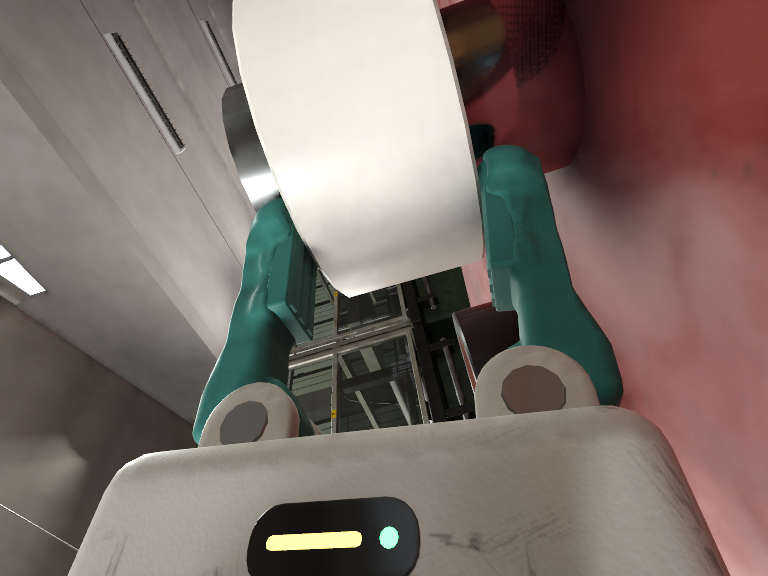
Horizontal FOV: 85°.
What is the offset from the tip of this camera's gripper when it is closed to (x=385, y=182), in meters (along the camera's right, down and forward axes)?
(-0.002, -0.003, -0.019)

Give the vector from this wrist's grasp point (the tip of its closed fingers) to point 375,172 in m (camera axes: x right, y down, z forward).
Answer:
(-0.004, -0.005, -0.021)

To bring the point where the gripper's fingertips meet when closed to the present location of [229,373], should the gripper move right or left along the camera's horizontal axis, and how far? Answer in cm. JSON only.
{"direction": "left", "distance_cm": 3.5}

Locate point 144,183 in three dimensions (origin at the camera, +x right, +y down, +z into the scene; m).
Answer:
(-2.656, -1.159, 4.602)

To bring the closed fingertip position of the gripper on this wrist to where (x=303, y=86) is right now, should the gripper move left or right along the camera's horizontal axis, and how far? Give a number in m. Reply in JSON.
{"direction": "left", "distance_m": 0.021}

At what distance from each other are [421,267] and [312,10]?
0.07 meters

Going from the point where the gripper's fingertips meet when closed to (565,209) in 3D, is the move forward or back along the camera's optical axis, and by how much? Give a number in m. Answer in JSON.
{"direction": "forward", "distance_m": 0.033}

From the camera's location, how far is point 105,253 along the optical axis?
13.269 feet

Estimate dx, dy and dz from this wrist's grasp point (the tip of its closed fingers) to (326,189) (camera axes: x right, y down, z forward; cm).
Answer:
(-1.7, -0.1, -1.9)

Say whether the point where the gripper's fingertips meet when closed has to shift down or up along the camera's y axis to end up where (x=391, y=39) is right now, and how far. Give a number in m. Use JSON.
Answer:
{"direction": "up", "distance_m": 0.032}

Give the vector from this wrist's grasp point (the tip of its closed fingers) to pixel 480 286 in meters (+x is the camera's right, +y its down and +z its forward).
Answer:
(0.107, 0.021, 0.351)

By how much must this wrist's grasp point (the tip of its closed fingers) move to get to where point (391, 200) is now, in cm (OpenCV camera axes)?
(-0.1, 0.1, -1.7)

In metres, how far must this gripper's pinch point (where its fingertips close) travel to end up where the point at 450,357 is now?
2.16

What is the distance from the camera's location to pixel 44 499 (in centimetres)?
371.8

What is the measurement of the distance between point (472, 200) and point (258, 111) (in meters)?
0.06

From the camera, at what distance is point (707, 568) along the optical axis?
35 millimetres

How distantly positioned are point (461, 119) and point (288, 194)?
0.04m

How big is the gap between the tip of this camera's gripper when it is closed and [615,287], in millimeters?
76

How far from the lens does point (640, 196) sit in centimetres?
10.3

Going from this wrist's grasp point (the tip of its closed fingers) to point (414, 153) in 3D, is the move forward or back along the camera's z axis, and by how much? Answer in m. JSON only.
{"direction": "back", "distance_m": 0.023}
